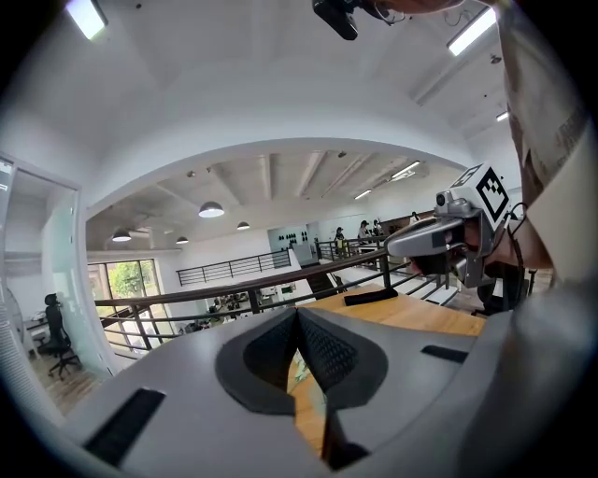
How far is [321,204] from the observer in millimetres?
7065

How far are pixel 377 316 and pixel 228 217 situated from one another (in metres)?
6.754

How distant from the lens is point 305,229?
7.148 meters

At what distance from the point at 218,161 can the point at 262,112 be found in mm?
644

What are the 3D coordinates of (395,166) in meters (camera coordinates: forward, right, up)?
(4.443, 3.757, 2.809)

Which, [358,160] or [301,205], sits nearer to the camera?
[358,160]

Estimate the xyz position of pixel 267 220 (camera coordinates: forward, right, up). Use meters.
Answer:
(6.556, -1.441, 0.881)

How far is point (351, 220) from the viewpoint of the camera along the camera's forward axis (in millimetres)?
7256

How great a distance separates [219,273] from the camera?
6.265 meters

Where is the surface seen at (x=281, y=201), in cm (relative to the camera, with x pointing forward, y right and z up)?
(668.5, -79.6, 185.9)

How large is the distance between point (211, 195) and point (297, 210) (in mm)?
3872

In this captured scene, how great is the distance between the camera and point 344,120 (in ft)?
3.953

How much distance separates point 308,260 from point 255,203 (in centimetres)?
388.5

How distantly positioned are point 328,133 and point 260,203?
5.747 metres

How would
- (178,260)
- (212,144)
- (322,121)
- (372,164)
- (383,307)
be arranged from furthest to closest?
(178,260) > (372,164) > (322,121) > (212,144) > (383,307)

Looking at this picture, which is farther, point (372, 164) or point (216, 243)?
point (216, 243)

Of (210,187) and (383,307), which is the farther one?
(210,187)

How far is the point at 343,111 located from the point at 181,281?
27.579 ft

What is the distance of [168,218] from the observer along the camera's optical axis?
4514mm

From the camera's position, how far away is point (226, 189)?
4441mm

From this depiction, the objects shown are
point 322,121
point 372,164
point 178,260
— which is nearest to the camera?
point 322,121

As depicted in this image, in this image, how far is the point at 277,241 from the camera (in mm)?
6885

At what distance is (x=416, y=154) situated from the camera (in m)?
1.529
